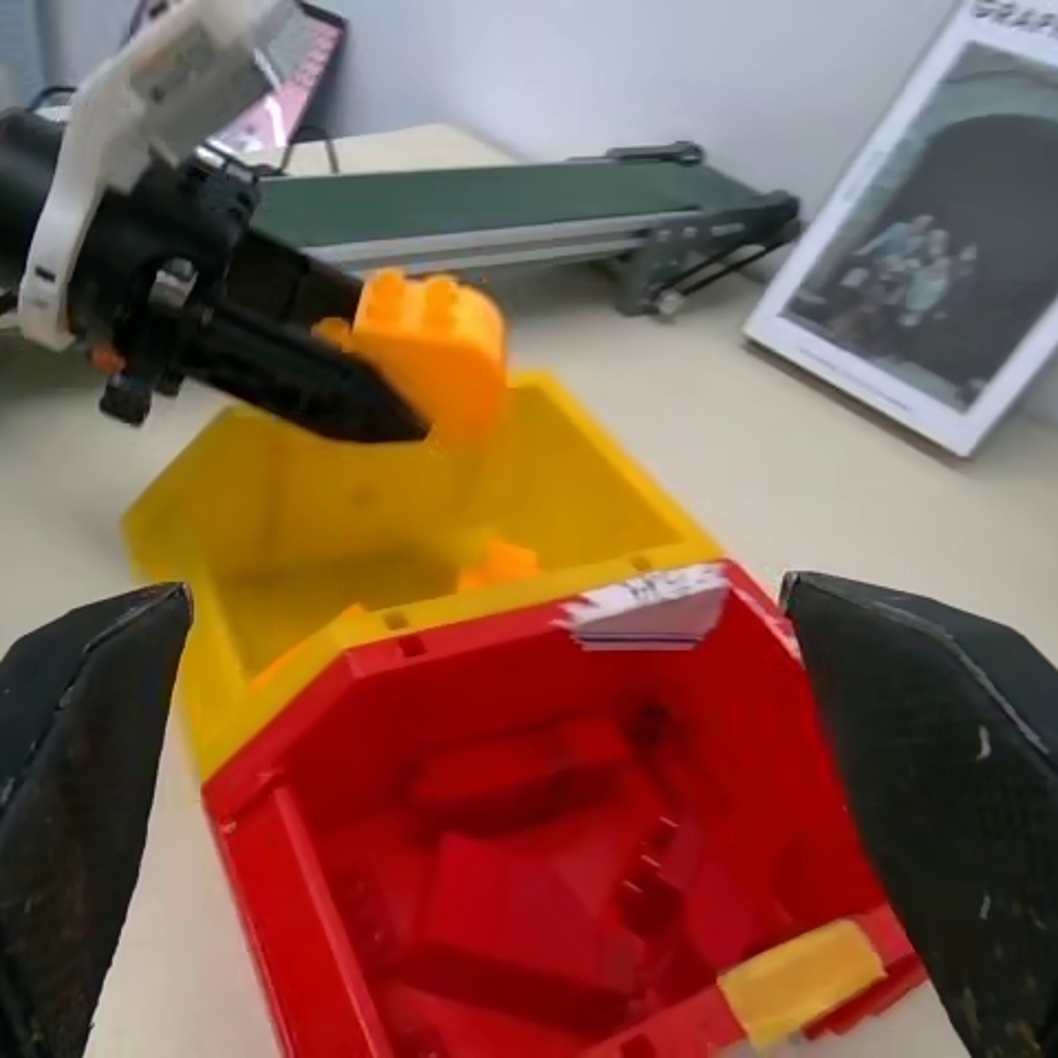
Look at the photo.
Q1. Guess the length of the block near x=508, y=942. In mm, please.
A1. 59 mm

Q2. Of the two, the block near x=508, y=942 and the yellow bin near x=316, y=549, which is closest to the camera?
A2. the block

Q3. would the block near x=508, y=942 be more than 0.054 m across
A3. no

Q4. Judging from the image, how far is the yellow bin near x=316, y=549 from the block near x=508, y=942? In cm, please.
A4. 16.7 cm

